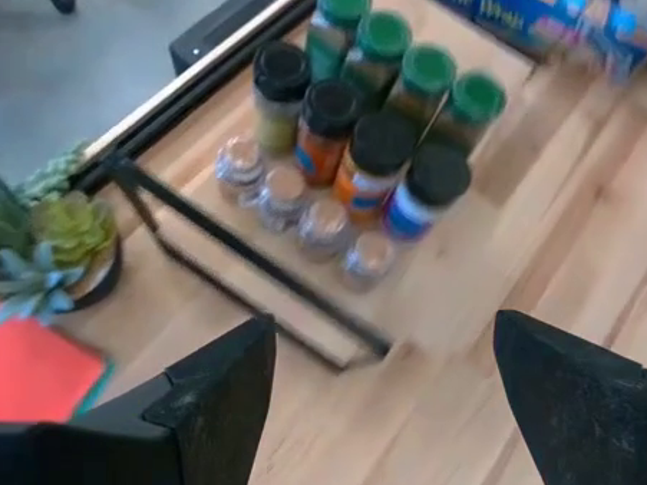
Q: How big is the gap between the gripper tips and the silver-lidded spice jar at column 324, row 231?
A: 25.0 centimetres
B: 49.0 centimetres
A: A
Q: Fingertips to the potted plant at column 30, row 246, what's the distance?
A: 8.9 centimetres
B: 17.2 centimetres
C: 33.2 centimetres
D: 64.2 centimetres
A: C
